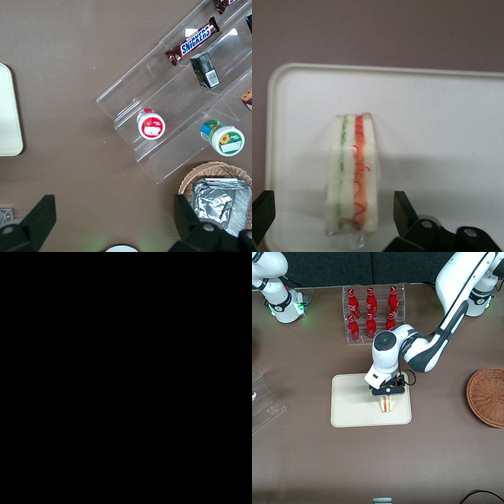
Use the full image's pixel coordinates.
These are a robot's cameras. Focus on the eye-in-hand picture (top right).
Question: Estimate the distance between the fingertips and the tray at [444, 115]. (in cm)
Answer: Approximately 18.7 cm.

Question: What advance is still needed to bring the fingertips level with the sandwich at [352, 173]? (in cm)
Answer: Still 3.4 cm.

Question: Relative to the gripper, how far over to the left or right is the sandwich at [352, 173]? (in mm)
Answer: Approximately 14 mm right.

